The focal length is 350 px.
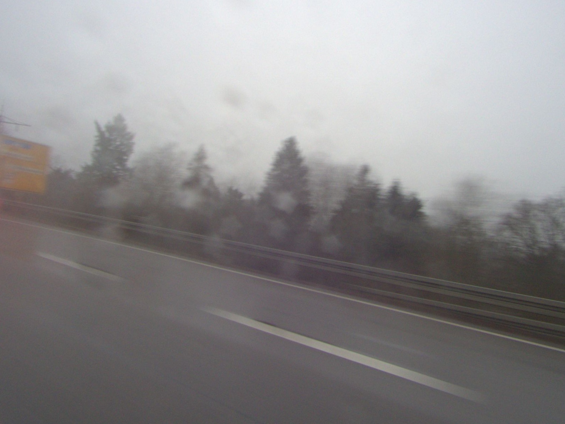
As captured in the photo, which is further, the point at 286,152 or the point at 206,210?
the point at 286,152

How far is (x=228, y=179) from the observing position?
27.4 m

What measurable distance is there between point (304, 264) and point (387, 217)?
36.7m

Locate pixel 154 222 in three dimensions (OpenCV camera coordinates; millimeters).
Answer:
(-6064, 476, 16602)

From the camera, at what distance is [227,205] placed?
2768 centimetres

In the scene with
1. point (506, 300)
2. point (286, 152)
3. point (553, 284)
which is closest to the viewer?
point (506, 300)

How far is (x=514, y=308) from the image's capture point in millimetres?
6859

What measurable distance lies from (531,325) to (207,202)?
25.7m

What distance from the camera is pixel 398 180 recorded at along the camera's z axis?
46727mm

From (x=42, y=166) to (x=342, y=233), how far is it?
21228 mm

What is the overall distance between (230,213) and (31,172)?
13.8 metres

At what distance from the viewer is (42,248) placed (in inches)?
956

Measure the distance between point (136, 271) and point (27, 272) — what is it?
70.0ft

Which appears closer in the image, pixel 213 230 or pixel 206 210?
pixel 206 210

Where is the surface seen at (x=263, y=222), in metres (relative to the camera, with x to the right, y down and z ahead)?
(-1.28, 0.66, 23.47)

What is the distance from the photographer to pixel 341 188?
78.7ft

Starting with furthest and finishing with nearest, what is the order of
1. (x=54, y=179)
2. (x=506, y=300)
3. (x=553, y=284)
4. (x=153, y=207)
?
1. (x=54, y=179)
2. (x=153, y=207)
3. (x=553, y=284)
4. (x=506, y=300)

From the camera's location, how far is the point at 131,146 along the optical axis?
66.6 meters

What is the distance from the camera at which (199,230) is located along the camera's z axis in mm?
24158

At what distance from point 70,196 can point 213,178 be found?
15.2 metres

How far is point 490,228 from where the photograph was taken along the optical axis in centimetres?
2218

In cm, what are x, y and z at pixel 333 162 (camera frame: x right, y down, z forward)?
(375, -351, 2584)

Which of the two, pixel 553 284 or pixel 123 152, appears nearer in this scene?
pixel 553 284
